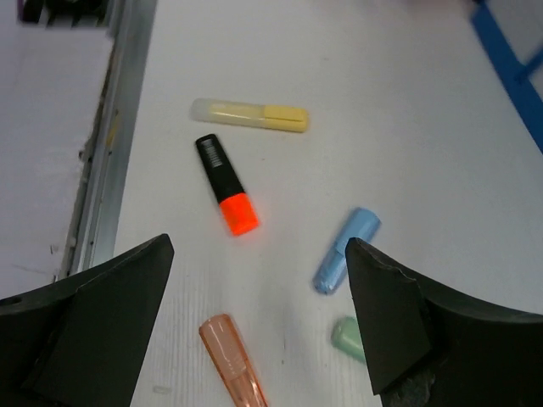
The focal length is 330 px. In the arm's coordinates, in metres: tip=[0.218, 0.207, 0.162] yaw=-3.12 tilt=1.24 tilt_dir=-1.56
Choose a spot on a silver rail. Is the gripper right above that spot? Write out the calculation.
Silver rail: at (102, 144)
Where the gripper would land: (257, 287)
Gap right in the image ≈ -0.166 m
Gap up in the image ≈ 0.144 m
Image right, in the arm's axes = (cos(yaw), sin(yaw)) = (cos(-3.12), sin(-3.12)) = (-1.000, -0.022)
Image up, in the arm's axes = (-sin(yaw), cos(yaw)) = (0.022, -1.000)
Move = gap right × image right + gap up × image up = -0.166 × (-1.000, -0.022) + 0.144 × (0.022, -1.000) = (0.169, -0.140) m
New position = tip + move = (0.218, 0.207) + (0.169, -0.140) = (0.387, 0.067) m
Length of the move = √(0.169² + (-0.140)²) = 0.219 m
Lined up (within 0.02 m)? 0.219 ≥ 0.02, so no
